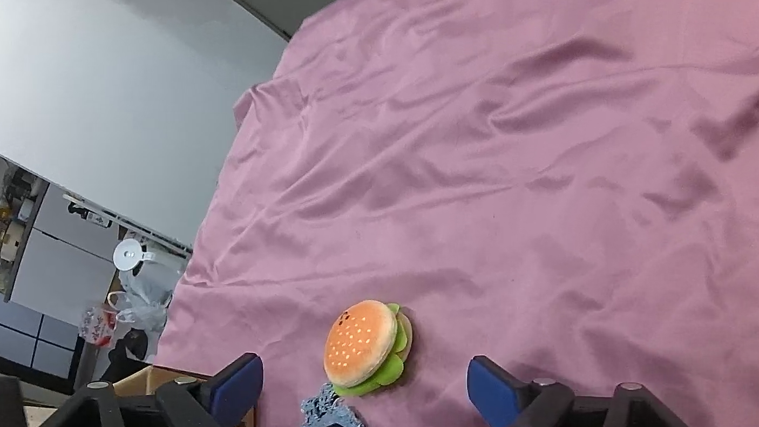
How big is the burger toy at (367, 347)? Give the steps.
True size ≈ 5.5 cm
Opposite edges: (360, 395), (375, 300)
Size in the image = sqrt((375 - 360)^2 + (395 - 300)^2) = 96 px
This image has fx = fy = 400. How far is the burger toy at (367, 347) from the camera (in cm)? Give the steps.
Distance from the camera = focal length * true size / size in the image = 400 * 5.5 / 96 = 22.9 cm
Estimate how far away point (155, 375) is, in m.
0.251
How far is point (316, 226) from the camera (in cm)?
32.9
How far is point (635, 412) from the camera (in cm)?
7.6
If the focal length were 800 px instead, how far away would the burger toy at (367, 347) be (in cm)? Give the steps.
Distance from the camera = focal length * true size / size in the image = 800 * 5.5 / 96 = 45.8 cm
